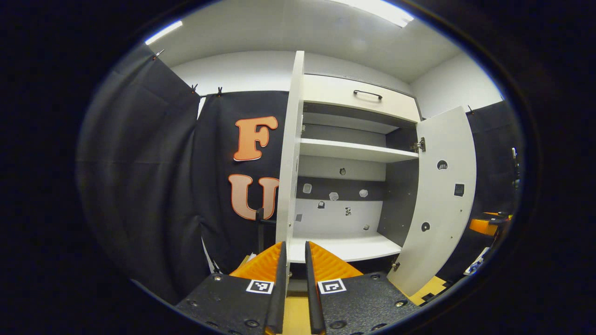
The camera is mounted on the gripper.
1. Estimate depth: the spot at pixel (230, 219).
861 mm
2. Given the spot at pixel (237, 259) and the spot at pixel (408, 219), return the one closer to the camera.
The spot at pixel (408, 219)
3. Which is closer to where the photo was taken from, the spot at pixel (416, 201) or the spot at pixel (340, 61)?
The spot at pixel (416, 201)
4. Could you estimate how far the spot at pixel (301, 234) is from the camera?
702 mm
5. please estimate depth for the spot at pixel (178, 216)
631 mm
